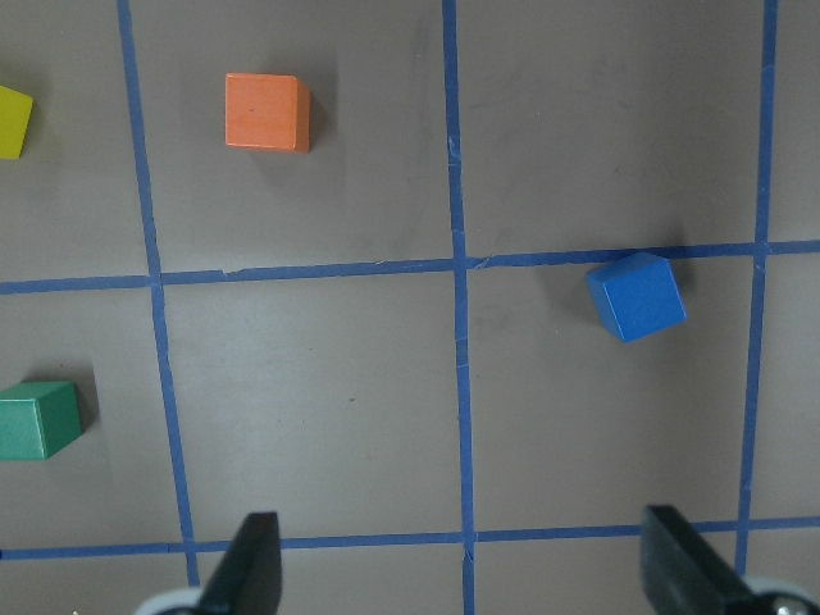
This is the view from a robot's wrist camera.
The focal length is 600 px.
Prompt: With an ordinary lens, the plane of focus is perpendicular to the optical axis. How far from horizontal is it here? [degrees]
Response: 11

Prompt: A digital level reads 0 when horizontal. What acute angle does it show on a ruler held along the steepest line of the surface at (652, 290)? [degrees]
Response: 5

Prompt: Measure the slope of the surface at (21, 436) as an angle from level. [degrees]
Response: 1

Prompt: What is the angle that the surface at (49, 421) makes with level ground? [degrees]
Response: 89

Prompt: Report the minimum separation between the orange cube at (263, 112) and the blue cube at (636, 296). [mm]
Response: 227

